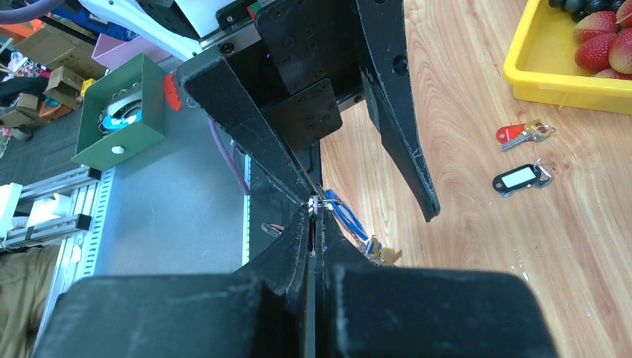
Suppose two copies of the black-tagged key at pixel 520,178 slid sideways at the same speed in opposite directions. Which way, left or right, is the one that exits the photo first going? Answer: right
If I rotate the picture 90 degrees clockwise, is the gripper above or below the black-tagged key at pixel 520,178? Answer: above
